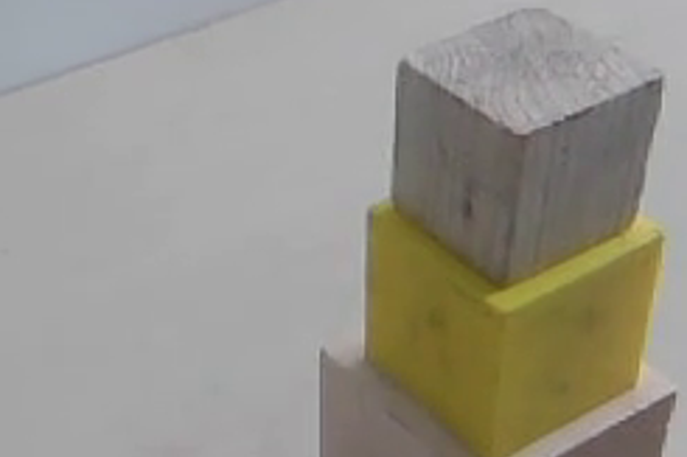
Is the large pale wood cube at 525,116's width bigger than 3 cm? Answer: yes
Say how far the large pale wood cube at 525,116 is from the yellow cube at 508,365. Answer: around 6.7 cm
